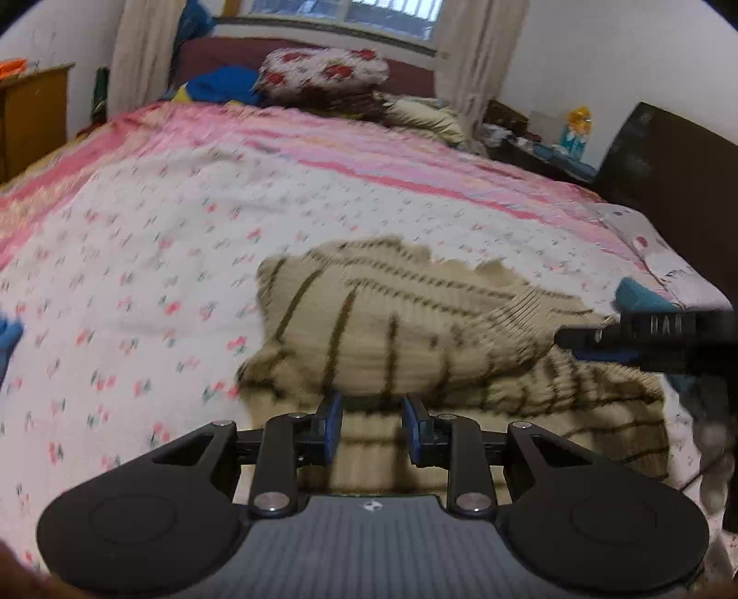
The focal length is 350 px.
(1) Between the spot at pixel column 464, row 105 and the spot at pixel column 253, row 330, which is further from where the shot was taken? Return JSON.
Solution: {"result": "spot at pixel column 464, row 105"}
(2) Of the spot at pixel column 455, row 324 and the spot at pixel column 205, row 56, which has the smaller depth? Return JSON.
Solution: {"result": "spot at pixel column 455, row 324"}
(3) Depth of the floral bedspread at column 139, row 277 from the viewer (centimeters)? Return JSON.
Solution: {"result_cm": 23.1}
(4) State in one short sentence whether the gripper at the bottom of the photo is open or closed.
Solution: The gripper is open.
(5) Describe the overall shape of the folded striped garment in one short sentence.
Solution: The folded garment is roughly rectangular.
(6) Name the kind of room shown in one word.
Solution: Bedroom
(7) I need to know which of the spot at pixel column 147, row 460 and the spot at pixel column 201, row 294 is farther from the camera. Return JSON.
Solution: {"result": "spot at pixel column 201, row 294"}
